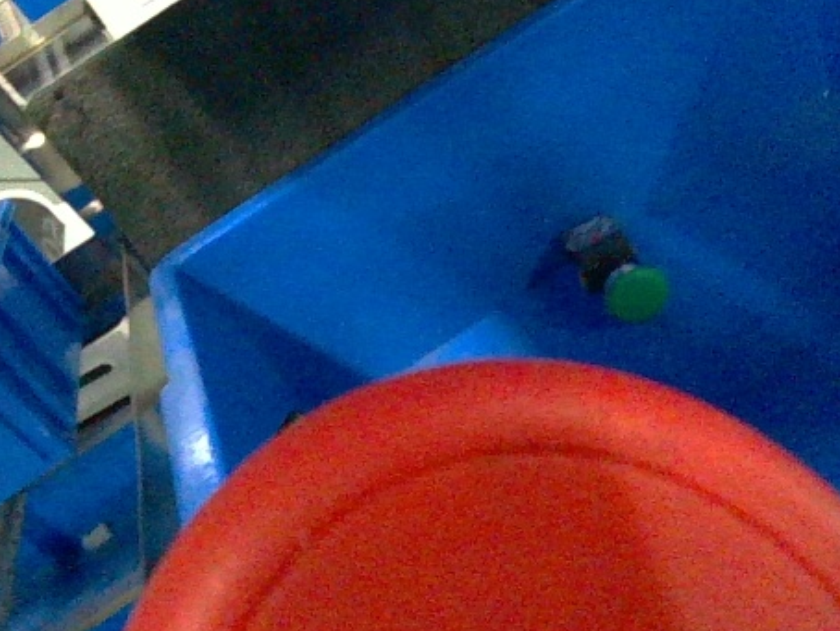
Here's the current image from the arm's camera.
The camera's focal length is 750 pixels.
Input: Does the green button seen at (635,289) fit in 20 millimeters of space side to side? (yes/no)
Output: No
